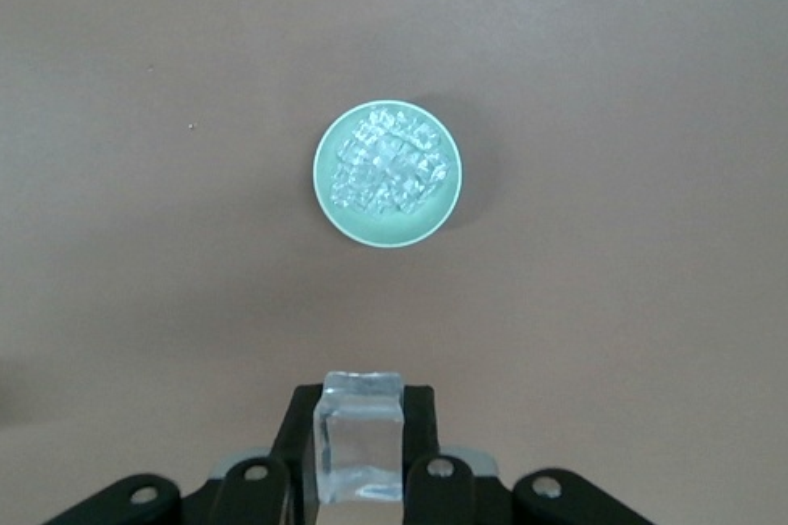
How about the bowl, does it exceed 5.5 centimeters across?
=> yes
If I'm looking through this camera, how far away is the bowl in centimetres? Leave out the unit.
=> 58
